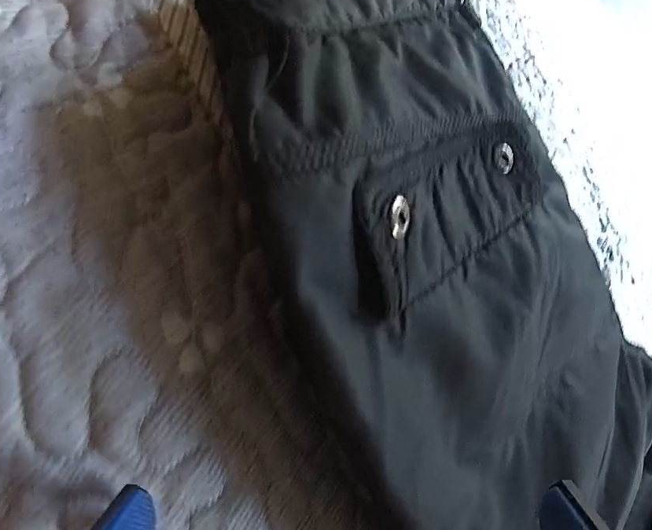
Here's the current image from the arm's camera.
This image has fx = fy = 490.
Question: Depth of the spot at pixel <639, 153> from the viewer? Round it.
Answer: Seen from the camera, the spot at pixel <639, 153> lies at a depth of 35 inches.

Question: Depth of the spot at pixel <204, 438> from the viewer? Round it.
Answer: Seen from the camera, the spot at pixel <204, 438> lies at a depth of 6 inches.

Question: Depth of the spot at pixel <289, 163> from the viewer? Round it.
Answer: Seen from the camera, the spot at pixel <289, 163> lies at a depth of 5 inches.

Question: Depth of the spot at pixel <243, 345> from the viewer? Round it.
Answer: Seen from the camera, the spot at pixel <243, 345> lies at a depth of 7 inches.

Question: Depth of the spot at pixel <187, 506> from the viewer? Round it.
Answer: Seen from the camera, the spot at pixel <187, 506> lies at a depth of 5 inches.

Question: Depth of the spot at pixel <7, 135> from the viewer? Round it.
Answer: Seen from the camera, the spot at pixel <7, 135> lies at a depth of 5 inches.

Question: How far back from the lens is the spot at pixel <362, 299>? Round it.
Answer: The depth of the spot at pixel <362, 299> is 6 inches.

